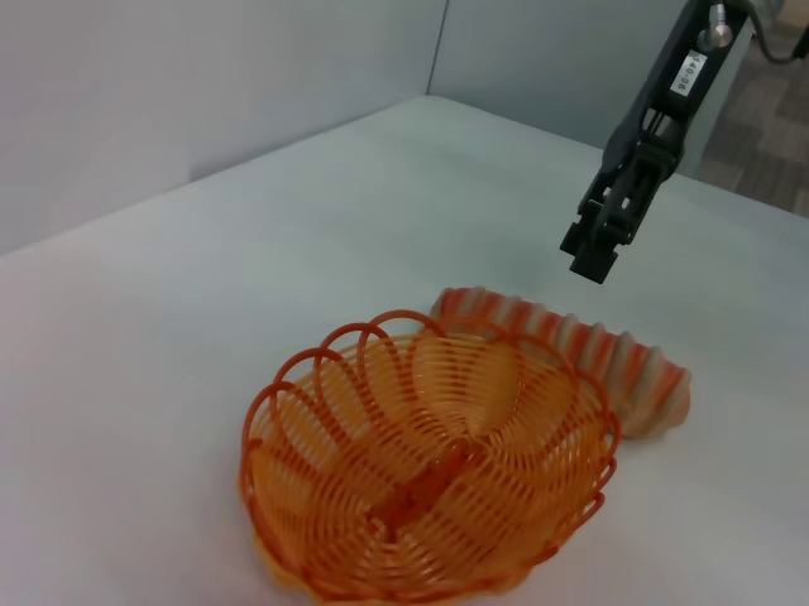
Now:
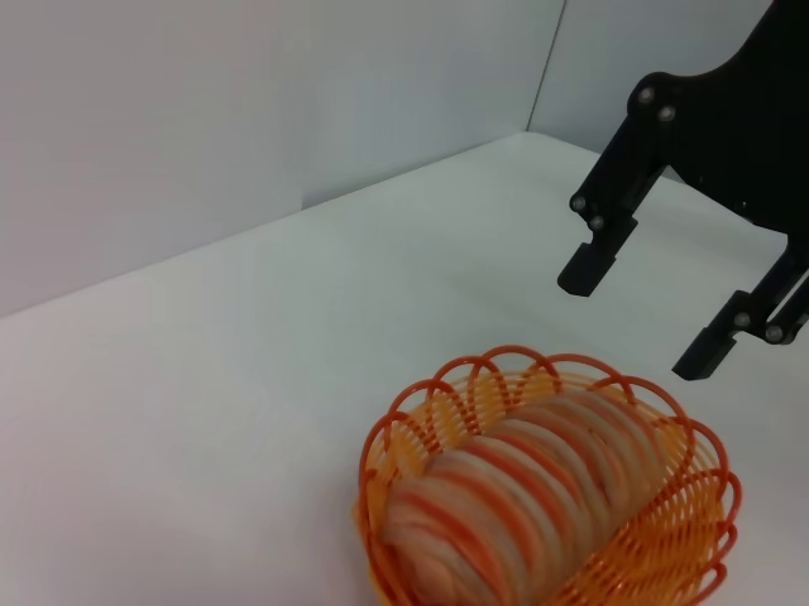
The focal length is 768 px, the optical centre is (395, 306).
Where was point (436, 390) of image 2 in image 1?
[324, 359]
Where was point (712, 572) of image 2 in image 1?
[600, 516]
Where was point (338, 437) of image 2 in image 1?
[230, 414]
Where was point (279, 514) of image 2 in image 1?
[168, 496]
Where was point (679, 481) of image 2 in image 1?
[567, 427]
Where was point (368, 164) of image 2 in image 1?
[261, 135]
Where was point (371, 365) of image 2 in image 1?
[265, 339]
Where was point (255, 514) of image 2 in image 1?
[142, 498]
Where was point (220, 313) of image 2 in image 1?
[104, 296]
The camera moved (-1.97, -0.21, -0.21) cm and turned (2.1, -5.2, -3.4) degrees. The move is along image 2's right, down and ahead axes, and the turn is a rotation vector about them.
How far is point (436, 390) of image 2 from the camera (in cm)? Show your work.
In image 1: (324, 359)
Lens distortion: small
Without the rotation = (324, 359) rotated by (-2.1, 5.2, 3.4) degrees = (390, 385)
Shift in x = 390 - 436 = -46 px
Pixels from centre = 390 - 395 = -5 px
Depth = (focal length * move right - pixels from centre * move ahead) / shift = (768 * (-1.97) - (-5) * (-0.21)) / (-46) = (-1512.96 - 1.05) / (-46) = -1514.01 / (-46) = 32.9 cm
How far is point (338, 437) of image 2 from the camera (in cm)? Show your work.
In image 1: (230, 414)
Lens distortion: small
Without the rotation = (230, 414) rotated by (-2.1, 5.2, 3.4) degrees = (294, 433)
Shift in x = 294 - 338 = -44 px
Pixels from centre = 294 - 395 = -101 px
Depth = (focal length * move right - pixels from centre * move ahead) / shift = (768 * (-1.97) - (-101) * (-0.21)) / (-44) = (-1512.96 - 21.21) / (-44) = -1534.17 / (-44) = 34.9 cm
